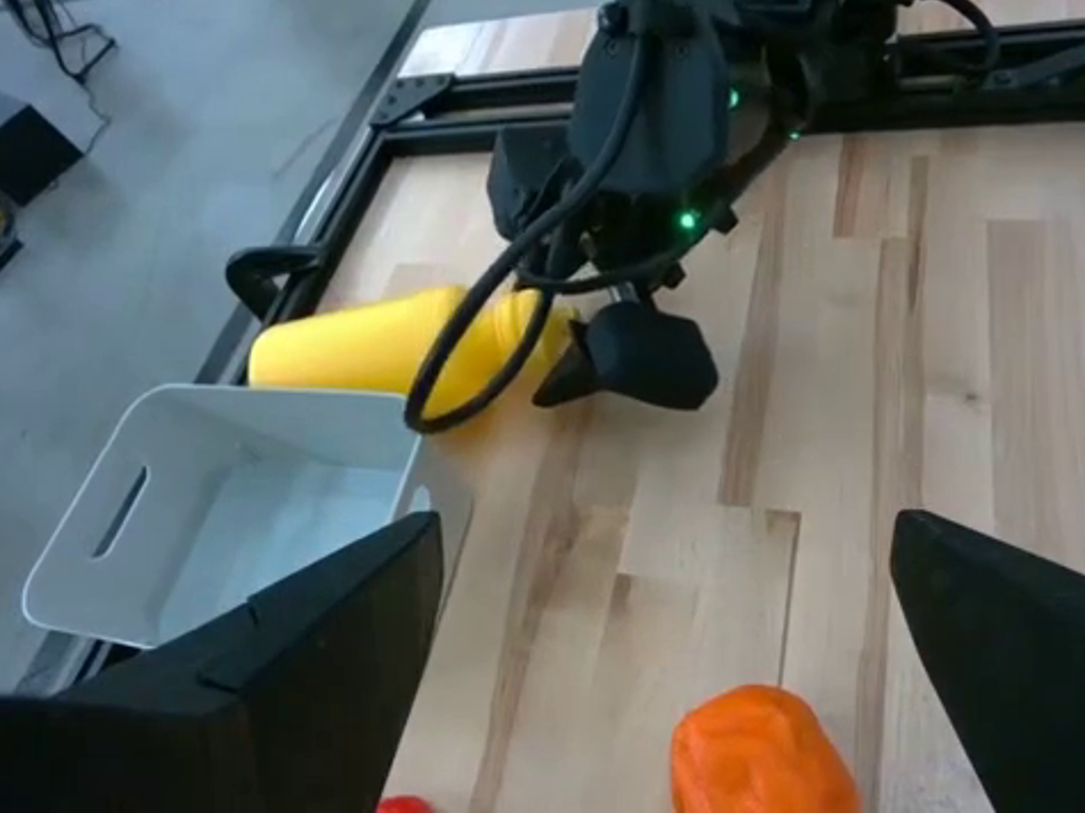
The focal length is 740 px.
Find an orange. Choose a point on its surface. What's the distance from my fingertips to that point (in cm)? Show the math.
Where the fingertips would meet: pixel (674, 538), depth ≈ 11.0 cm
Orange: pixel (766, 752), depth ≈ 26.2 cm
Ahead = object depth − fingertip depth = 26.2 − 11.0 = 15.2 cm
Right of the fingertips ≈ 4.7 cm
Down from the fingertips ≈ 10.3 cm
Distance = √(ahead² + right² + down²) = √(15.2² + 4.7² + 10.3²) = 19.0 cm
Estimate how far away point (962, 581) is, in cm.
8.9
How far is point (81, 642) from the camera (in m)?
0.39
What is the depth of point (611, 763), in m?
0.33
